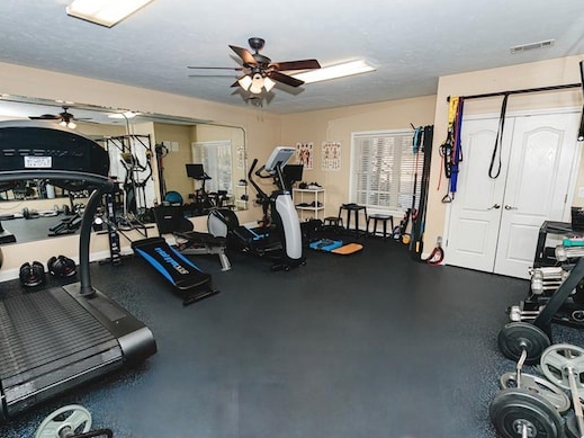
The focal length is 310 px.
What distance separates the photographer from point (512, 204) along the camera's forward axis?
4.21 metres

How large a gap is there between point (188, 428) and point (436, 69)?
4.65 metres

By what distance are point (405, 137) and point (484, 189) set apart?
83.3 inches

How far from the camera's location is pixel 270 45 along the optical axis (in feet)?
10.8

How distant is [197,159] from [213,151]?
0.40 m

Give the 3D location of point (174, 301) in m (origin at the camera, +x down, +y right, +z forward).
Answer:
(0.95, -1.35, 3.58)

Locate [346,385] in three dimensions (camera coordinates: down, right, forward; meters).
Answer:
(1.20, 0.39, 2.22)

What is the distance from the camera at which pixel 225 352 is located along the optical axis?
259cm

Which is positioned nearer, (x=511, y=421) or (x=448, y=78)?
(x=511, y=421)

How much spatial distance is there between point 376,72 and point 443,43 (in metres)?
1.08

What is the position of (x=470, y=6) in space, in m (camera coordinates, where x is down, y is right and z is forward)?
(-1.67, 1.41, 2.51)

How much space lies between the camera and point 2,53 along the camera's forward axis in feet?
11.5

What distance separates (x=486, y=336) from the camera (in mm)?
2863

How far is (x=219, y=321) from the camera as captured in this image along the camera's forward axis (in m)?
3.11

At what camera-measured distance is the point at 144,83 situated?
4.83 m

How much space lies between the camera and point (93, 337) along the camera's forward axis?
2299 mm

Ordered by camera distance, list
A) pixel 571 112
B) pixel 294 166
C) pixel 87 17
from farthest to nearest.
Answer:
1. pixel 294 166
2. pixel 571 112
3. pixel 87 17

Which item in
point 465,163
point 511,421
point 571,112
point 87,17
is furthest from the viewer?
point 465,163

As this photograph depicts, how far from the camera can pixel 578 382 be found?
2138 millimetres

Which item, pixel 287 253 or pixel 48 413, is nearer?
pixel 48 413

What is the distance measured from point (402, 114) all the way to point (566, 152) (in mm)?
2778

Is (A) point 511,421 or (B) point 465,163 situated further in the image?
(B) point 465,163

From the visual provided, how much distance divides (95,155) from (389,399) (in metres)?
2.60
